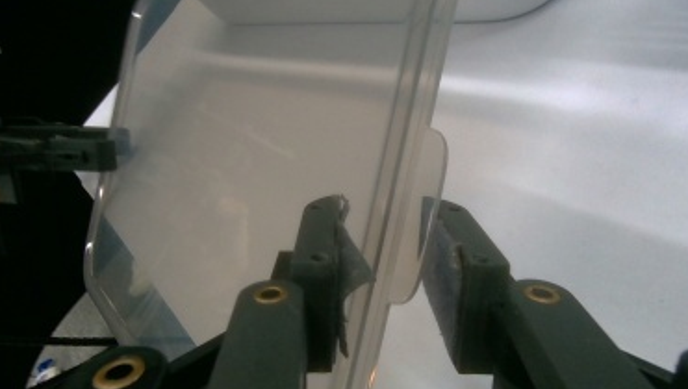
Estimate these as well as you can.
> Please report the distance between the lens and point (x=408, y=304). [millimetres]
Roughly 152 millimetres
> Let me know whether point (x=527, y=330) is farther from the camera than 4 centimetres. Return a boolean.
True
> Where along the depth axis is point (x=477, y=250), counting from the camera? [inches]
Roughly 3.1 inches
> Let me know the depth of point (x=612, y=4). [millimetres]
Roughly 165 millimetres
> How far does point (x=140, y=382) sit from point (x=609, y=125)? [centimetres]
Roughly 16.0 centimetres
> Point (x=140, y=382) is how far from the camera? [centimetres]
Roughly 5.5 centimetres
